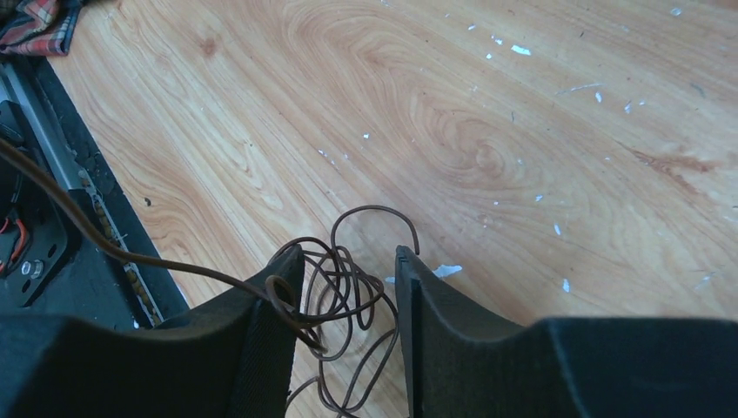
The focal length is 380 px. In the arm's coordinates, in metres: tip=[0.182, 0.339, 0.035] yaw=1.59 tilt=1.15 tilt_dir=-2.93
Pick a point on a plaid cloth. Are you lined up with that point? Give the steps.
Plaid cloth: at (36, 21)
Going straight down, the gripper lands at: (375, 261)
Offset right in the picture: about -0.318 m
Offset up in the picture: about 0.223 m
Picture right, in the arm's axes = (cos(yaw), sin(yaw)) = (cos(1.59), sin(1.59)) = (-0.019, 1.000)
Picture up, in the arm's axes = (-sin(yaw), cos(yaw)) = (-1.000, -0.019)
Move = offset right * picture right + offset up * picture up = -0.318 * (-0.019, 1.000) + 0.223 * (-1.000, -0.019) = (-0.217, -0.322) m
Target = tip + move = (0.182, 0.339) + (-0.217, -0.322) = (-0.035, 0.017) m
Distance to move = sqrt((-0.217)^2 + (-0.322)^2) = 0.388 m
Lined up (within 0.02 m)? 0.388 >= 0.02, so no
